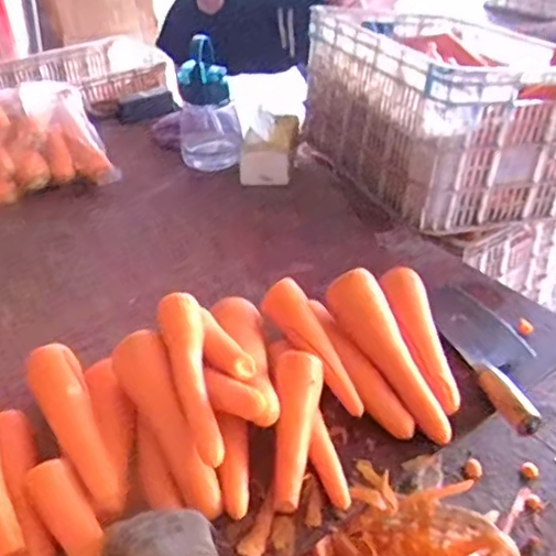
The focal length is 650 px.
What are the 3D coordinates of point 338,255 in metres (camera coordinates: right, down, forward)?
(0.093, -0.034, 0.998)

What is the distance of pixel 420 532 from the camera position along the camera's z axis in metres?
0.691

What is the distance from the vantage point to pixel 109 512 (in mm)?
588

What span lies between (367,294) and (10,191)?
676mm

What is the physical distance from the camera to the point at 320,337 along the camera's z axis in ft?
2.341

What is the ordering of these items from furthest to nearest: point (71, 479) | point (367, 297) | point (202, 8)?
point (202, 8)
point (367, 297)
point (71, 479)

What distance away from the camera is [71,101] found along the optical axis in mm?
1197

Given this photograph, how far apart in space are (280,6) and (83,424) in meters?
1.349

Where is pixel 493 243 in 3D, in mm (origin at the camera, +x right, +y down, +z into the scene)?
(370, -59, 1110)

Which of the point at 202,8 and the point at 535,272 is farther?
the point at 202,8

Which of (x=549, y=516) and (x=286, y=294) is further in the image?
(x=549, y=516)

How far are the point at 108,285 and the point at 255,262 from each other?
0.695ft

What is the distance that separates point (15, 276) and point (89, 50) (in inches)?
51.13

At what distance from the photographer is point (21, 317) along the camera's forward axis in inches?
34.04

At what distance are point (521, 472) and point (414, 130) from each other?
22.57 inches

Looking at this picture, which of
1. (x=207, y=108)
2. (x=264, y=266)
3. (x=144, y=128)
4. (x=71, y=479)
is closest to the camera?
(x=71, y=479)

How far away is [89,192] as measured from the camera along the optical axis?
3.721 ft

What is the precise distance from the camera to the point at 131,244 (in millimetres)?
972

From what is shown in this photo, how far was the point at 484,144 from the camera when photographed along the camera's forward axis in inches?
37.97

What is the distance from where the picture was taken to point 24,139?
108.9 cm

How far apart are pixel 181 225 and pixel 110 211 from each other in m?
0.129

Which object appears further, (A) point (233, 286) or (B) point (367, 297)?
(A) point (233, 286)

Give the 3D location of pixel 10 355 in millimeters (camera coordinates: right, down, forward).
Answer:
(-325, 93, 806)
